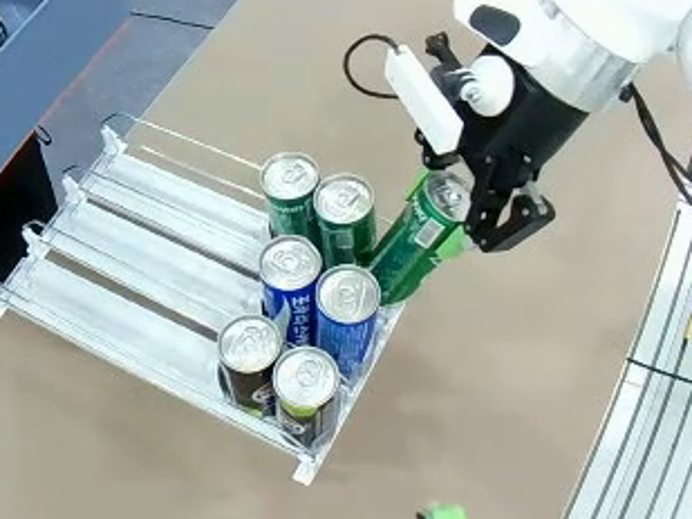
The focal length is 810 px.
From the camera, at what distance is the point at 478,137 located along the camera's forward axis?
0.54m

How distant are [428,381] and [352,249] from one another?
0.15 metres

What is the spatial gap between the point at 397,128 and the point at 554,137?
0.38 meters

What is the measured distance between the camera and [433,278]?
809 millimetres

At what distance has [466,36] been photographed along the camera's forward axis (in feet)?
3.21

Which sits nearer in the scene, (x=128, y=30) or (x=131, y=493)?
(x=131, y=493)

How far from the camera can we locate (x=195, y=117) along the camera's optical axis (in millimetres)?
904

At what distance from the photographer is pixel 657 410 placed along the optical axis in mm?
890

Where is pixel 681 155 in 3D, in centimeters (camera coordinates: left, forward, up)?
(-40.3, 90.2, 12.2)

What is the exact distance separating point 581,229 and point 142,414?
49.2cm

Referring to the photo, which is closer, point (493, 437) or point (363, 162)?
point (493, 437)

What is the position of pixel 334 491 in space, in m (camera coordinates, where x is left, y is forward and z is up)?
(0.006, 0.700, -0.206)

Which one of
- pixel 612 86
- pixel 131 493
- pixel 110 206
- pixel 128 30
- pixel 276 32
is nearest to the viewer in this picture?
pixel 612 86

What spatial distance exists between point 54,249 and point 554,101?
539 mm

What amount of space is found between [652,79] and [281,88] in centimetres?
46.8

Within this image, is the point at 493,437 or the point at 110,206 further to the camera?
the point at 110,206

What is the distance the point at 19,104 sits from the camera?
2.036ft

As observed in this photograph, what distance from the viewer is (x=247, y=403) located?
68.9 cm

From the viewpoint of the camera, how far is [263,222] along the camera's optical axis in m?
0.83

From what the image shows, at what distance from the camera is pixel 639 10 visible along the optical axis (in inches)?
18.13

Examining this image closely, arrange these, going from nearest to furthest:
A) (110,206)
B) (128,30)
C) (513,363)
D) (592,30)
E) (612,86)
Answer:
(592,30)
(612,86)
(513,363)
(110,206)
(128,30)

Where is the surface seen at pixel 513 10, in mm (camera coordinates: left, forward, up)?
(-111, 494, 158)

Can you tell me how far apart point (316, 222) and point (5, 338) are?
34.0cm
